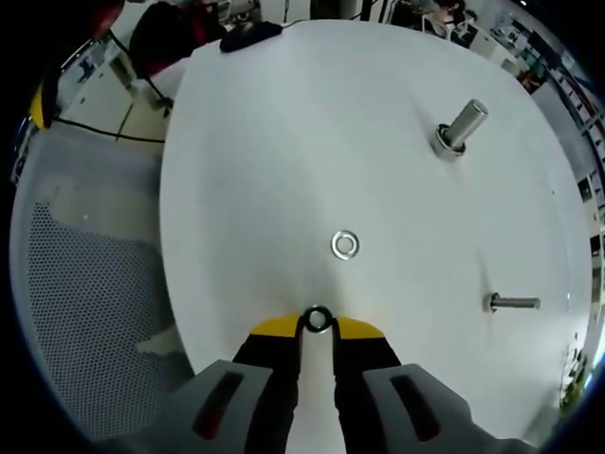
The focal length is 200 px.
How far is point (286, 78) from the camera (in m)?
0.172
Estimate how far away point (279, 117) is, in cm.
15.7
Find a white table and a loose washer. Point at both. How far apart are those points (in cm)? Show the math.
White table: pixel (283, 142), depth: about 15.0 cm
Loose washer: pixel (346, 245), depth: about 13.1 cm
Difference across the image: about 9.3 cm
Depth difference = 15.0 - 13.1 = 1.9 cm
Total distance = sqrt(difference across the image^2 + depth difference^2) = sqrt(9.3^2 + 1.9^2) = 9.5 cm
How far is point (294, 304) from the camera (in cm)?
12.3
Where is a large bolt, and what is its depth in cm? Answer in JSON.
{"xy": [460, 127], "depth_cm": 11.2}
